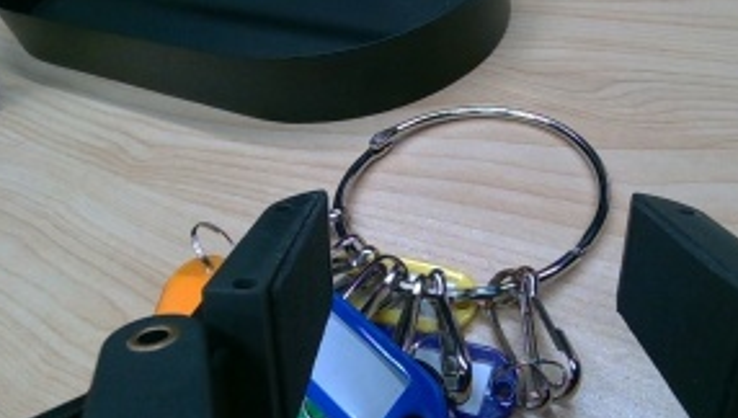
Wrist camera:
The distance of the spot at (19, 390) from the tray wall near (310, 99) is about 12.9 centimetres.
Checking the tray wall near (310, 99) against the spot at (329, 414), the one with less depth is the spot at (329, 414).
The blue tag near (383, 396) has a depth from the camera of 11.6 centimetres.
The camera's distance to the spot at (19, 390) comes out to 16.7 centimetres.
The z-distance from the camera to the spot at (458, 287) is 15.0 centimetres.
